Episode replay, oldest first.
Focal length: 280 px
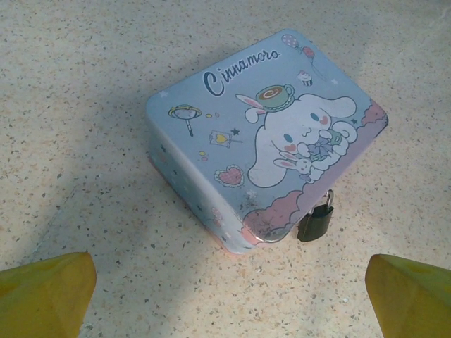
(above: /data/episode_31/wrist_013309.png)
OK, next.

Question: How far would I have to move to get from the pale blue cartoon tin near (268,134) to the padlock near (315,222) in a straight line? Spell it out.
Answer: Nine centimetres

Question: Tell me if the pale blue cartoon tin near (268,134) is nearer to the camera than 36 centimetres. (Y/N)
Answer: Y

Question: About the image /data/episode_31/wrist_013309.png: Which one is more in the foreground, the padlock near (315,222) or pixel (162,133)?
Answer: Pixel (162,133)

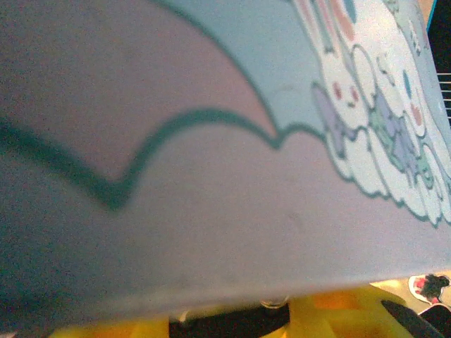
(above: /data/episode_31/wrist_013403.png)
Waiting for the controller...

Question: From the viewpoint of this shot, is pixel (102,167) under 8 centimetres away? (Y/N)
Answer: Y

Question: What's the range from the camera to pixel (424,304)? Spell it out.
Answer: Thirty-five centimetres

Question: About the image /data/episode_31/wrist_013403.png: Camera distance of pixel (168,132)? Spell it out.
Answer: Four centimetres

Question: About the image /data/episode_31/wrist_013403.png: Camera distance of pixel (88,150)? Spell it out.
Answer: Four centimetres

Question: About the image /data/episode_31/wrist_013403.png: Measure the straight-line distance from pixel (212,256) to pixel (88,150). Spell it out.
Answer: Two centimetres

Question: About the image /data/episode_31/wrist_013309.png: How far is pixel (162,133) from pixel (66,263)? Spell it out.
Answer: Eleven centimetres

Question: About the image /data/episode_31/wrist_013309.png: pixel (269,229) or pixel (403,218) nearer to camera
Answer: Pixel (269,229)

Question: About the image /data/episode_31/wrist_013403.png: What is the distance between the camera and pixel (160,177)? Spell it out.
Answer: Four centimetres

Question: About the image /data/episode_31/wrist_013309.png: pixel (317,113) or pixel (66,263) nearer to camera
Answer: Pixel (66,263)

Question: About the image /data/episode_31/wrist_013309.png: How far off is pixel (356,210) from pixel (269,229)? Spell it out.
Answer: Sixteen centimetres

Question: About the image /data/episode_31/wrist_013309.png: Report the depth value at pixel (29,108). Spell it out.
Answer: Twenty-four centimetres

